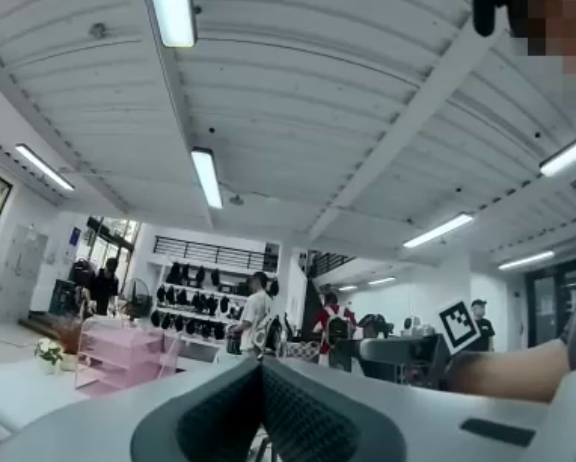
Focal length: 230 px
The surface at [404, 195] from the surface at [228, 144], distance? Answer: around 2.30 metres
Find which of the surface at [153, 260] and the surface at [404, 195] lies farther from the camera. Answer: the surface at [153, 260]
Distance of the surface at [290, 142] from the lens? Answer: around 2.28 metres
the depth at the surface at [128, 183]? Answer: around 3.21 metres
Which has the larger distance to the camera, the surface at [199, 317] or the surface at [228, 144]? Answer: the surface at [199, 317]
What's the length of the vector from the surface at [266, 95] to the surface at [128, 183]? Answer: around 2.84 metres
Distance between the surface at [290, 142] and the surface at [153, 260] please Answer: around 5.63 metres
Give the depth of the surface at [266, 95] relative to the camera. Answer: around 1.77 metres
